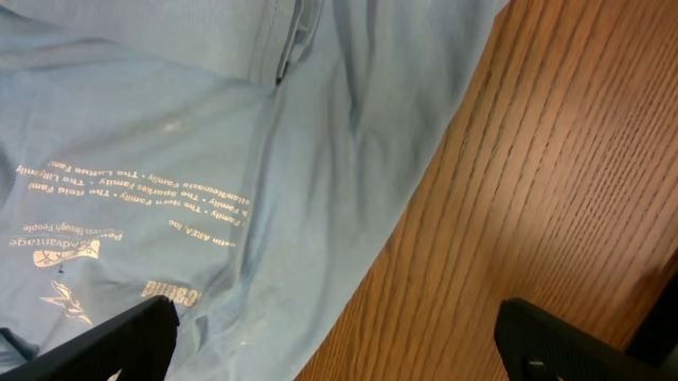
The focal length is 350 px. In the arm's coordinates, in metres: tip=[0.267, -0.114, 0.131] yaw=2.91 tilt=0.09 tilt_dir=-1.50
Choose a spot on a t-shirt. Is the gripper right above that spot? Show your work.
T-shirt: at (208, 186)
Where the gripper would land: (343, 171)
Gap right in the picture ~ -0.093 m
Gap up in the picture ~ -0.013 m
Picture right, in the arm's axes = (cos(yaw), sin(yaw)) = (cos(2.91), sin(2.91)) = (-0.973, 0.230)
Picture up, in the arm's axes = (-sin(yaw), cos(yaw)) = (-0.230, -0.973)
Move = gap right * picture right + gap up * picture up = -0.093 * (-0.973, 0.230) + (-0.013) * (-0.230, -0.973) = (0.093, -0.009) m
New position = tip + move = (0.267, -0.114) + (0.093, -0.009) = (0.360, -0.123) m
Distance to move = sqrt(0.093**2 + (-0.009)**2) = 0.093 m
Lined up (within 0.02 m)? 0.093 >= 0.02, so no
